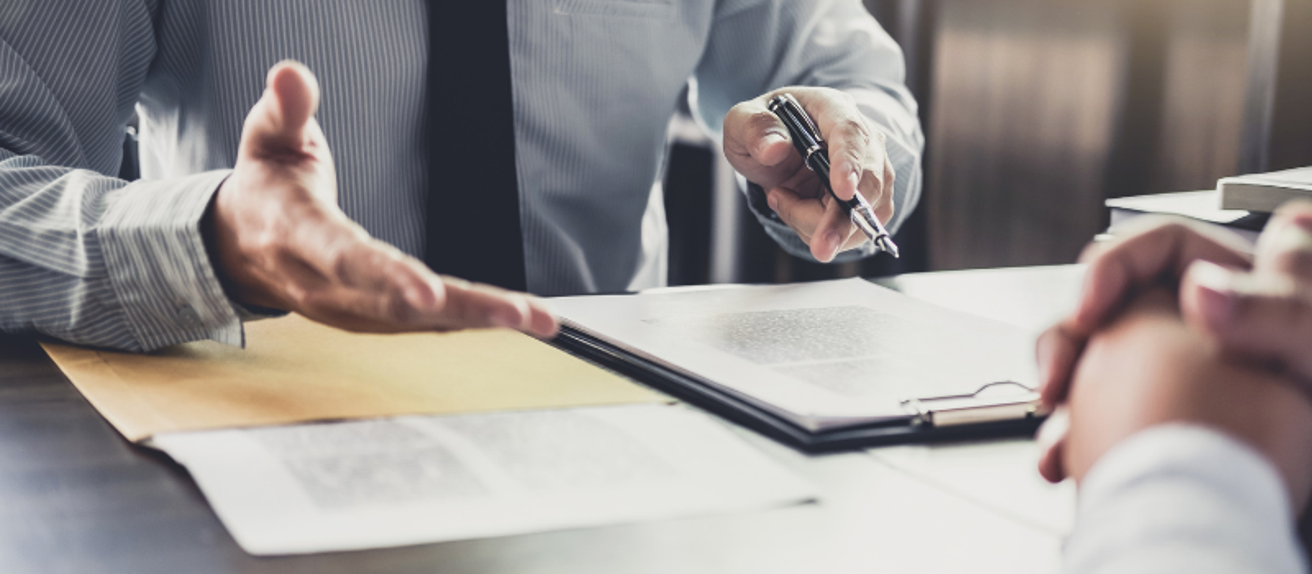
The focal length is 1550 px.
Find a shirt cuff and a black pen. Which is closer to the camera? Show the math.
Shirt cuff: at (166, 263), depth ≈ 81.7 cm
Black pen: at (822, 168), depth ≈ 101.4 cm
Compare the depths: 81.7 < 101.4
Answer: shirt cuff
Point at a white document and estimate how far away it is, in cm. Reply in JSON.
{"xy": [471, 474], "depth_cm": 65.6}
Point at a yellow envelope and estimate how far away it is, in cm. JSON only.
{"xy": [333, 379], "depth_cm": 78.3}
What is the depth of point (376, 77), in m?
1.20
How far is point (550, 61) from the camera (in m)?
1.27
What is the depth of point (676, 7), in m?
1.35
